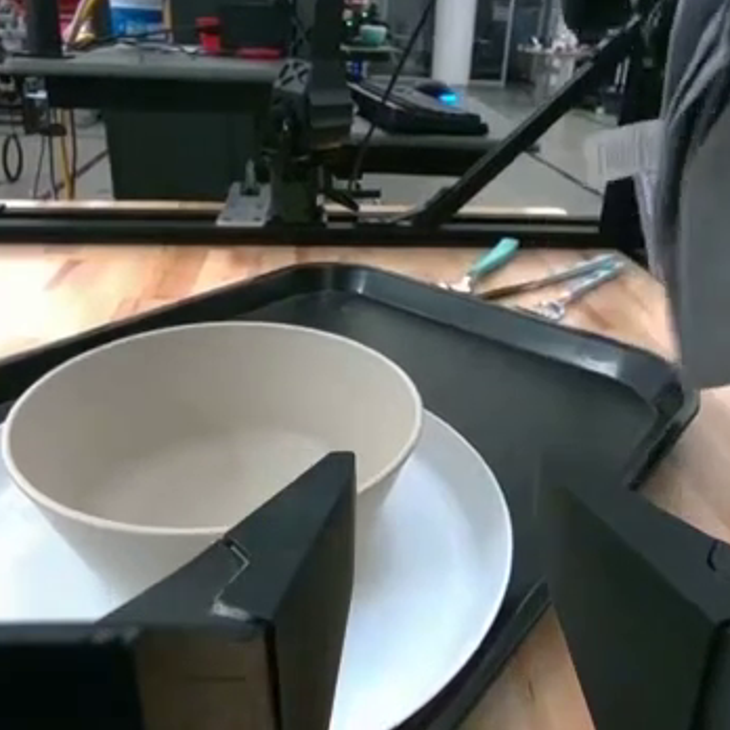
How far is it, along the gripper's heading, from the fingertips to the white bowl at column 202, row 441?
A. 39 cm B. 7 cm C. 22 cm D. 13 cm
C.
For alignment with the white bowl at column 202, row 441, is a left correction of the hand required?
A. No B. Yes
B.
